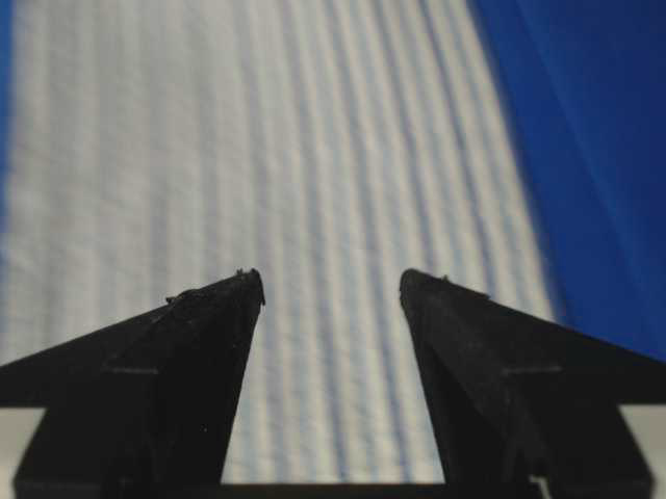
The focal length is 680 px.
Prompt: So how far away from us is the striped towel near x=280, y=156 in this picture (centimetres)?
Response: 36.8

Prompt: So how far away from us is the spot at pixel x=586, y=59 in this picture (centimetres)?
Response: 38.6

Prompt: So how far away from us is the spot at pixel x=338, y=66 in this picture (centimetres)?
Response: 39.3

